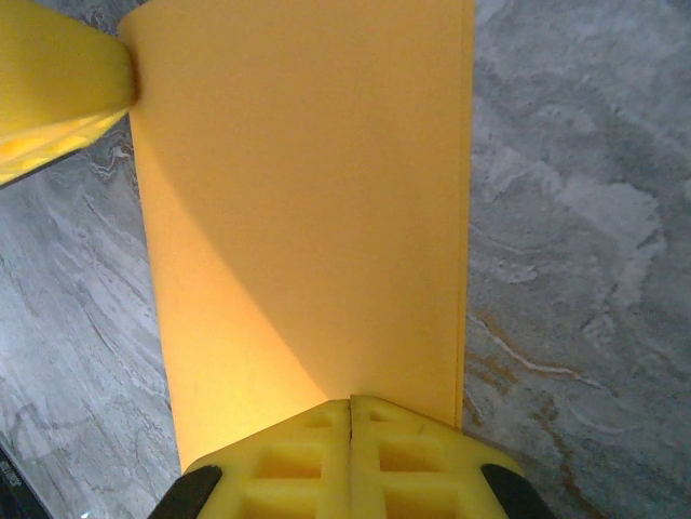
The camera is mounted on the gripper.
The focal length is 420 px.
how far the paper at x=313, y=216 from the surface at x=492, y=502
6.1 centimetres
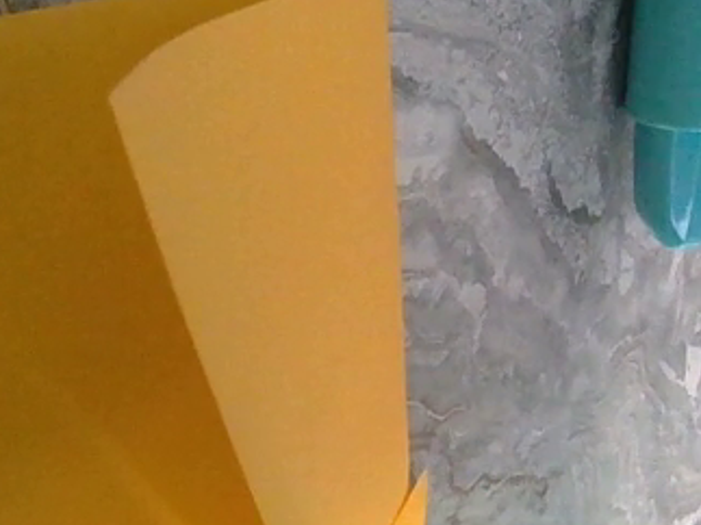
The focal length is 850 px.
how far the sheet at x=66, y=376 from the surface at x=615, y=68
17.1 centimetres
